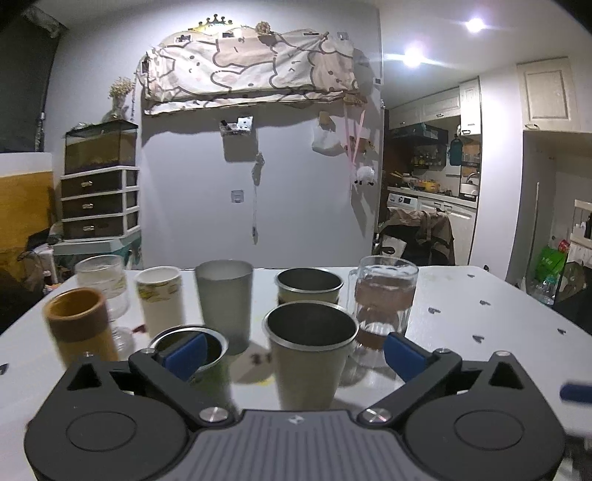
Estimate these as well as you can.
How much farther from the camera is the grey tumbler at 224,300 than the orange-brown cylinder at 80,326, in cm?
13.0 centimetres.
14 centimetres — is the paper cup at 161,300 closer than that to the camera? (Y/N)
N.
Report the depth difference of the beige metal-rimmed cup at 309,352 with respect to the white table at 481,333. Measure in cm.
-18.9 centimetres.
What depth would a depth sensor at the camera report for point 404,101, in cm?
258.1 centimetres.
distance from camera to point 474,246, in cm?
184.1 centimetres.
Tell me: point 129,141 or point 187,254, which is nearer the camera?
Point 129,141.
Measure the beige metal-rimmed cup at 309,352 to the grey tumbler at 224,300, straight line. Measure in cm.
14.7 centimetres.
